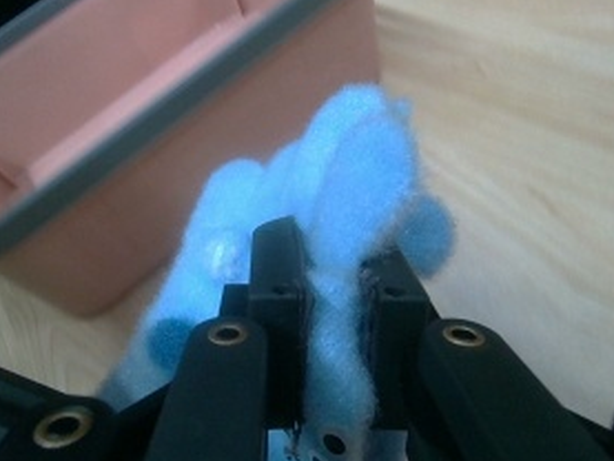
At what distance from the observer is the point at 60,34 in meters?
0.331

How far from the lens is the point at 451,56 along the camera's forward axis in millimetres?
305

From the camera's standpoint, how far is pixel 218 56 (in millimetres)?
213

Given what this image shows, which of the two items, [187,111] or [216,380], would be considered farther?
[187,111]

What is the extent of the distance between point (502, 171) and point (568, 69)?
0.262 feet

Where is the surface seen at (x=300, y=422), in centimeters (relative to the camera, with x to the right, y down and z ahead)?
(-0.1, 3.2, 8.0)

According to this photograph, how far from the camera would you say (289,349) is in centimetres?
7.6

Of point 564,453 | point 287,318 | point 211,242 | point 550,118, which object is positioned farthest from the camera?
point 550,118

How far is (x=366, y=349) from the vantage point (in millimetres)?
80

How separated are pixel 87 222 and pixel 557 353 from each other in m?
0.204

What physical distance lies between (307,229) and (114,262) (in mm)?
179

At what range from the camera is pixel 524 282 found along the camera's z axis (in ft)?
0.686

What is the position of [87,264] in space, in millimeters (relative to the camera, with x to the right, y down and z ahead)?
(-108, 17, 229)

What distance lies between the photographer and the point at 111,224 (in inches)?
8.86

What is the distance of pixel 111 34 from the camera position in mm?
353

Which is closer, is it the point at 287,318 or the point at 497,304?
the point at 287,318

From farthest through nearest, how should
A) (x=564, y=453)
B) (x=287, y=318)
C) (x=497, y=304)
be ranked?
(x=497, y=304), (x=287, y=318), (x=564, y=453)

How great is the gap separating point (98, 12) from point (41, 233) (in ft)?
0.706

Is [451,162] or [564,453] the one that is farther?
[451,162]

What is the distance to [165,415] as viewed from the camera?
53 mm

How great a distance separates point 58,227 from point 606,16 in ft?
1.036

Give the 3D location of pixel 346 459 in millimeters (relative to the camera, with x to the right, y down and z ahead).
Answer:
(6, 37, 79)

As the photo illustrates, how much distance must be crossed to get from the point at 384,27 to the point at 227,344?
0.323m
